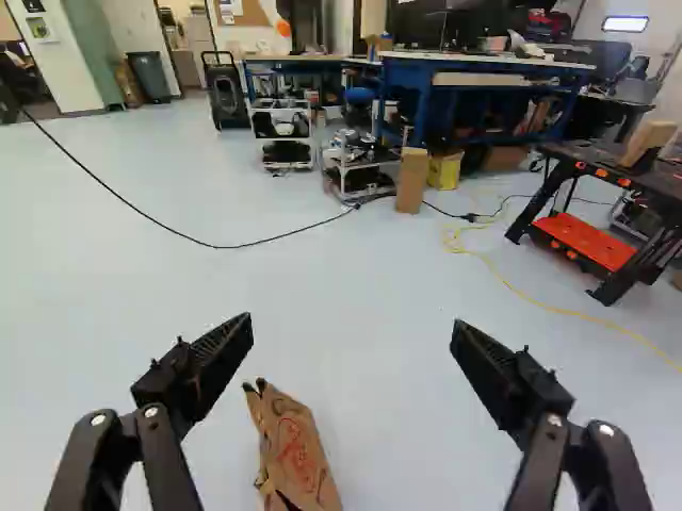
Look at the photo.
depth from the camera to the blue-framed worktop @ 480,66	1.5 m.
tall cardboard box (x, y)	412,179
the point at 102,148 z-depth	3.0 m.
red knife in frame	0.
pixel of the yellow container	447,171
